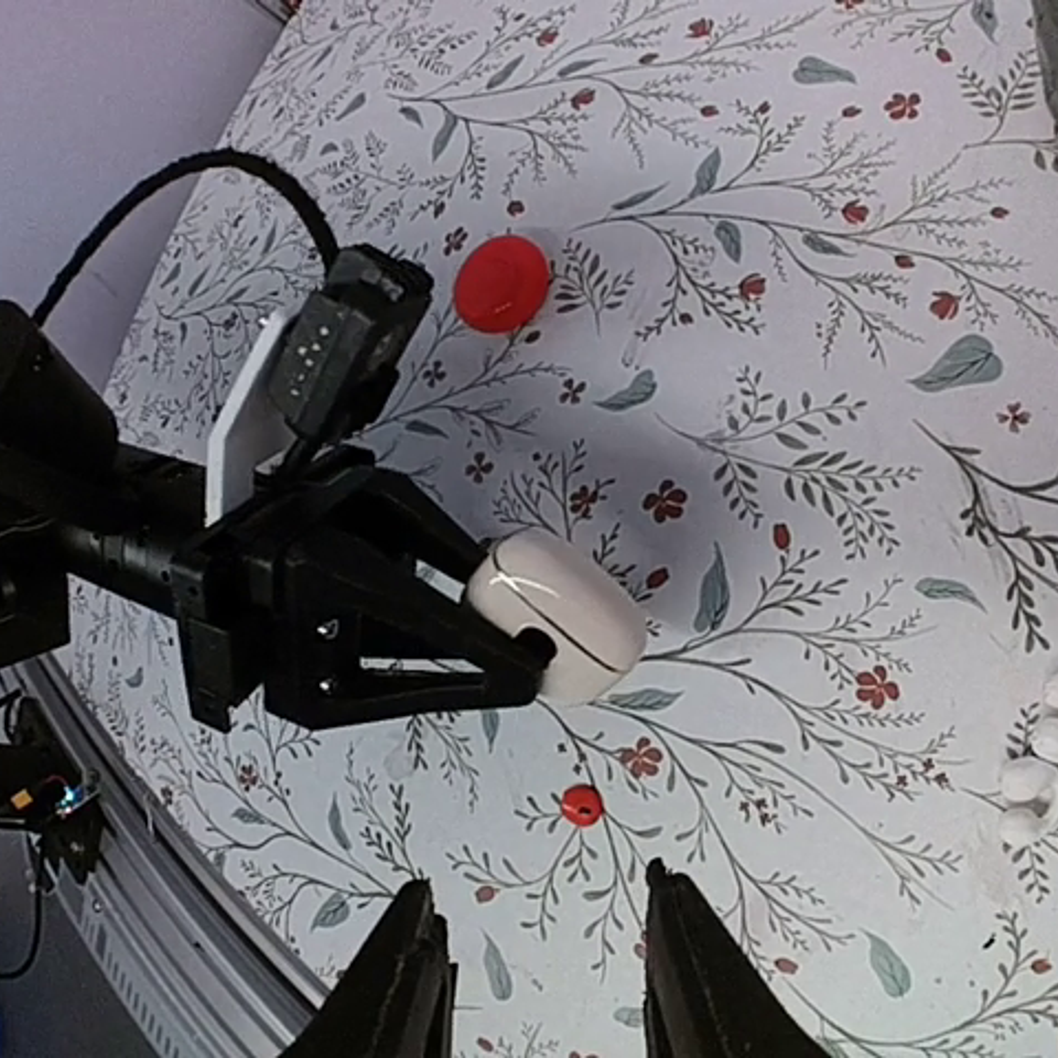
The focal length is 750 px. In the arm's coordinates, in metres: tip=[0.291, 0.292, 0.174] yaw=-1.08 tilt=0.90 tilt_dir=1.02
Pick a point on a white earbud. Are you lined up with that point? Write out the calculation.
White earbud: at (1032, 783)
Where the gripper would land if it went straight down: (812, 801)
Offset right in the picture ≈ 0.073 m
Offset up in the picture ≈ -0.002 m
Picture right, in the arm's axes = (cos(yaw), sin(yaw)) = (cos(-1.08), sin(-1.08)) = (0.471, -0.882)
Picture up, in the arm's axes = (-sin(yaw), cos(yaw)) = (0.882, 0.471)
Move = offset right × picture right + offset up × picture up = 0.073 × (0.471, -0.882) + (-0.002) × (0.882, 0.471) = (0.033, -0.065) m
Goal = tip + move = (0.291, 0.292) + (0.033, -0.065) = (0.324, 0.227) m
Distance to move = √(0.033² + (-0.065)²) = 0.073 m
Lined up (within 0.02 m)? 0.073 ≥ 0.02, so no
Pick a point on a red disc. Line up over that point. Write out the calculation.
Red disc: at (503, 281)
Where the gripper would land if it went straight down: (812, 801)
Offset right in the picture ≈ -0.106 m
Offset up in the picture ≈ 0.227 m
Picture right, in the arm's axes = (cos(yaw), sin(yaw)) = (cos(-1.08), sin(-1.08)) = (0.471, -0.882)
Picture up, in the arm's axes = (-sin(yaw), cos(yaw)) = (0.882, 0.471)
Move = offset right × picture right + offset up × picture up = -0.106 × (0.471, -0.882) + 0.227 × (0.882, 0.471) = (0.150, 0.200) m
Goal = tip + move = (0.291, 0.292) + (0.150, 0.200) = (0.441, 0.492) m
Distance to move = √(0.150² + 0.200²) = 0.250 m
Lined up to begin with (within 0.02 m)? 0.250 ≥ 0.02, so no
